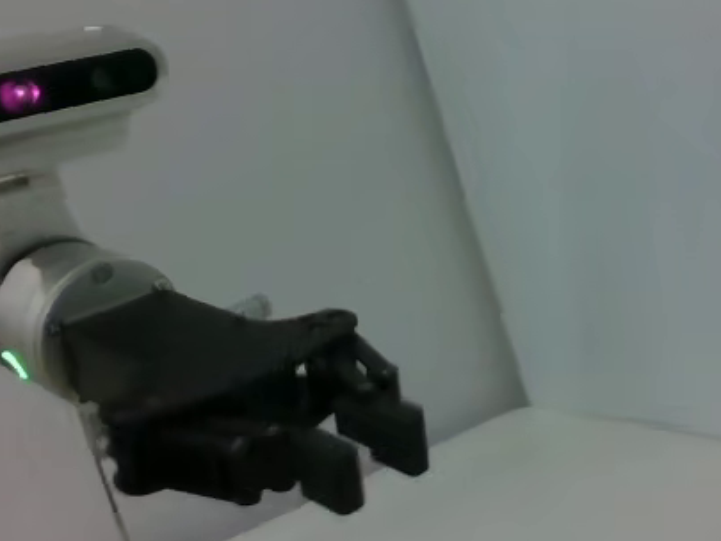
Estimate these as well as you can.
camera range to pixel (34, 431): 86.0 cm
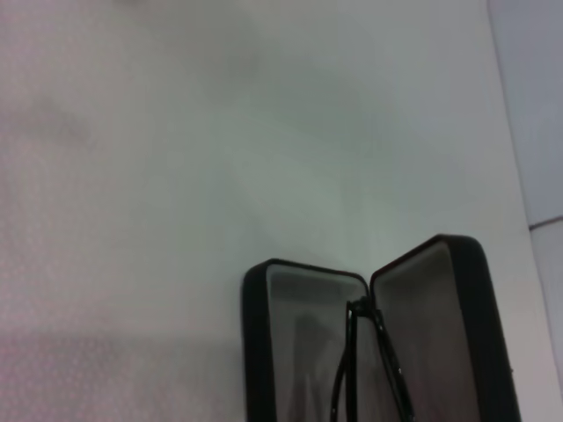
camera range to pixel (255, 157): 27.2 cm
